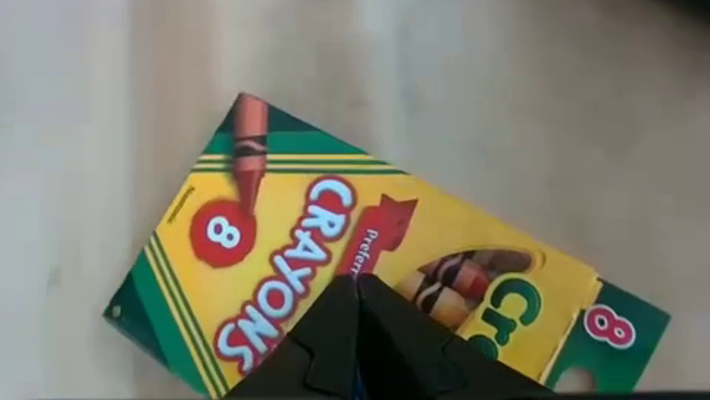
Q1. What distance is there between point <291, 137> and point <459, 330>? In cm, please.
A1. I'd say 6 centimeters.

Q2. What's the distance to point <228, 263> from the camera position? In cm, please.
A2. Approximately 11 centimeters.

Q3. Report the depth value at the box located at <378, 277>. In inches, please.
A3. Around 4 inches.

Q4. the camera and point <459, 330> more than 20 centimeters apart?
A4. No

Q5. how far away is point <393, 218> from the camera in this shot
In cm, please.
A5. Depth: 11 centimeters.

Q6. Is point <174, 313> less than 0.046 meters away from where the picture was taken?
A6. No

